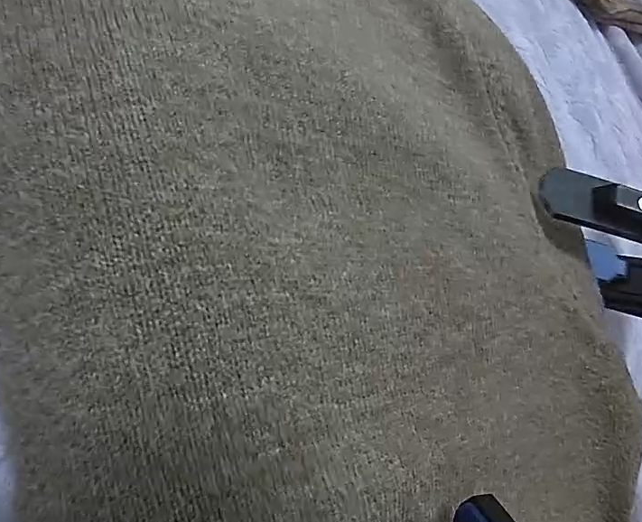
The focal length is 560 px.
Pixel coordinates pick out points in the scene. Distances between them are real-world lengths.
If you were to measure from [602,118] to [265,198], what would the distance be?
367 mm

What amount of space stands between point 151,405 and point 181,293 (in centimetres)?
1.9

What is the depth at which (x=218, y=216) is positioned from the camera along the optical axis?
97 millimetres

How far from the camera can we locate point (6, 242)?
8.3 centimetres

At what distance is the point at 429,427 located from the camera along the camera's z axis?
12.0 centimetres

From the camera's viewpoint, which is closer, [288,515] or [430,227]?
[288,515]

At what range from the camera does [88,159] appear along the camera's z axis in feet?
0.284

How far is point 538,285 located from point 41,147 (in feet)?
0.478

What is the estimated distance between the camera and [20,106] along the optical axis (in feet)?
0.282

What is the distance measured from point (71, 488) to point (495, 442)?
0.107 meters

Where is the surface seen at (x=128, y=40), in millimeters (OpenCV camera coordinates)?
(-34, -43, 95)

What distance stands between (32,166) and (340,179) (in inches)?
2.56

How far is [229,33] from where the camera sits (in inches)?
4.40

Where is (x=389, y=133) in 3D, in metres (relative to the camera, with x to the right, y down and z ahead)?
(0.018, -0.033, 0.141)

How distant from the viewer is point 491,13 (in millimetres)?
281

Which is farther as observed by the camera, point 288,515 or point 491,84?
point 491,84

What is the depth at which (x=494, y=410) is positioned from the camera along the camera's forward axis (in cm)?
14.1

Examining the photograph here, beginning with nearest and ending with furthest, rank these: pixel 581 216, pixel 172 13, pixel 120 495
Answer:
pixel 120 495 < pixel 172 13 < pixel 581 216

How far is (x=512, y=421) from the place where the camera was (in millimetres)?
146

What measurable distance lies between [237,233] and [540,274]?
0.114m

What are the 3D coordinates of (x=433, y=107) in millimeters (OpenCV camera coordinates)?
(35, -46, 162)

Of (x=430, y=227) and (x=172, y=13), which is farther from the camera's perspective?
(x=430, y=227)

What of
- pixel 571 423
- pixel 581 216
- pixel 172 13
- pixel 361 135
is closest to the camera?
pixel 172 13
